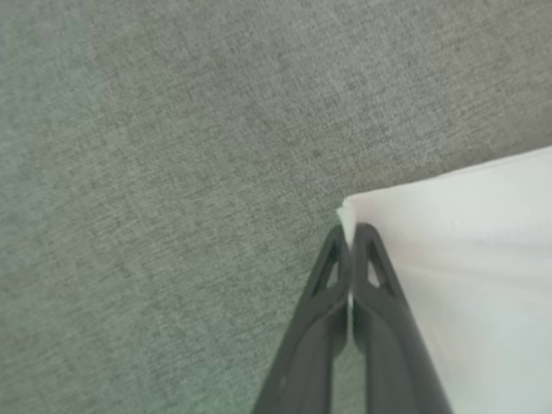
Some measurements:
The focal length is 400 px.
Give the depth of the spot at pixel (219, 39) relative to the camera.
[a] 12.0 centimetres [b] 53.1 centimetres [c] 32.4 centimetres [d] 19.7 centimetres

a

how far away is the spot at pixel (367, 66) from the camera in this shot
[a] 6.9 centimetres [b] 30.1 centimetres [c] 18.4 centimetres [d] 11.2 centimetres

d

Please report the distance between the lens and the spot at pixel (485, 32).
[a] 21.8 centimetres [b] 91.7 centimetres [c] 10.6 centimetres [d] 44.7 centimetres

c

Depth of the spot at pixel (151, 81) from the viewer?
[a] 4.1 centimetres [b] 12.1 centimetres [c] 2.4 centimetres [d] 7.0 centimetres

b

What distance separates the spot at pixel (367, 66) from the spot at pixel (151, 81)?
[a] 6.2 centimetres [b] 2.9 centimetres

a

